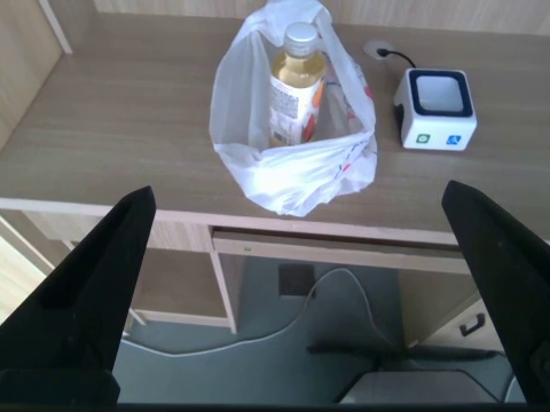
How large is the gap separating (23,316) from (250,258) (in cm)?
112.6

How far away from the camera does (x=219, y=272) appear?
71.9cm

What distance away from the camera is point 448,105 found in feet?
1.770

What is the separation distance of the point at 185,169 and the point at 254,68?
182 millimetres

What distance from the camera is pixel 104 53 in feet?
2.212

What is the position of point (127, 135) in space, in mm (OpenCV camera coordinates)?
(-218, -103, 562)

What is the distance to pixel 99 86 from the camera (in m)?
0.624

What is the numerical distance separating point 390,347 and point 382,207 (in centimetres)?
69.2

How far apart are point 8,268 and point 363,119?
63.7 centimetres

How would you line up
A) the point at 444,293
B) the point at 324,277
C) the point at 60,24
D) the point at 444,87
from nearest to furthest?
the point at 444,87 < the point at 60,24 < the point at 444,293 < the point at 324,277

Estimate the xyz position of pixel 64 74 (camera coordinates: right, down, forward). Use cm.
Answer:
(-35.3, -22.0, 63.6)

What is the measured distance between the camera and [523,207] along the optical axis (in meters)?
0.516

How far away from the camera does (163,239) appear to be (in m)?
0.580

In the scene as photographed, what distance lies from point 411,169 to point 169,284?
722mm

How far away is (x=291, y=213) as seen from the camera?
0.458 meters

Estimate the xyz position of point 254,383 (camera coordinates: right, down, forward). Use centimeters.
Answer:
(-5.4, 46.2, 98.7)

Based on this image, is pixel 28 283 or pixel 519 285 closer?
pixel 519 285

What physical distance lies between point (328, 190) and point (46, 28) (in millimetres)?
542

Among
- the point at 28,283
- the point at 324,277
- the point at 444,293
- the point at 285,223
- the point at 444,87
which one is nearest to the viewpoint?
the point at 285,223

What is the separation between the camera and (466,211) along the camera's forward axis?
11.8cm

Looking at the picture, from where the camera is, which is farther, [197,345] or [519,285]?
[197,345]

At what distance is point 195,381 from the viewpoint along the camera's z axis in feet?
3.235

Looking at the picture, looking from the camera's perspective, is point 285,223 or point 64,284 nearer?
point 64,284
